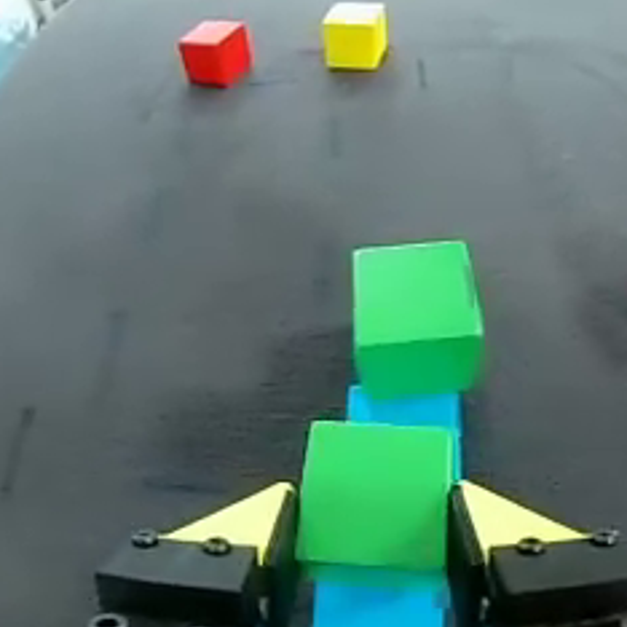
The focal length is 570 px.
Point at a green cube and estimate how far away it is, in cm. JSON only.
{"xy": [379, 480], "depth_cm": 10.5}
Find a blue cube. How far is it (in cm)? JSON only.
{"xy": [427, 411], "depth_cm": 15.2}
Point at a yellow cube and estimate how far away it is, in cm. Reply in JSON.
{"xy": [355, 30], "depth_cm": 29.7}
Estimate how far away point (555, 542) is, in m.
0.08
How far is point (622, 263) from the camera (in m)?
0.22
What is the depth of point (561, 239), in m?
0.23
